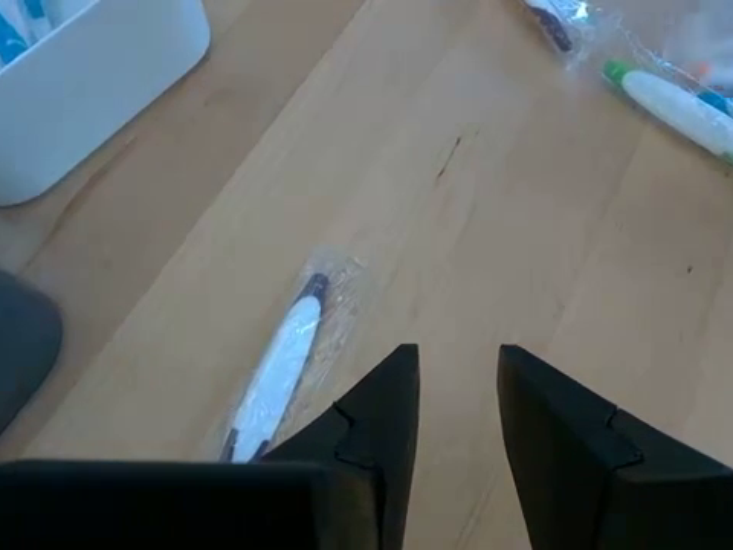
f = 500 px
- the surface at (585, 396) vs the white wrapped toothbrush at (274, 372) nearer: the surface at (585, 396)
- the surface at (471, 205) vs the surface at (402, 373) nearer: the surface at (402, 373)
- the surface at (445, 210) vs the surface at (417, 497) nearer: the surface at (417, 497)
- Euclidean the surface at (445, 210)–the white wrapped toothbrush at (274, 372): 3.5 inches
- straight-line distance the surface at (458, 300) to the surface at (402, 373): 3.8 inches
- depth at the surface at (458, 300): 7.1 inches
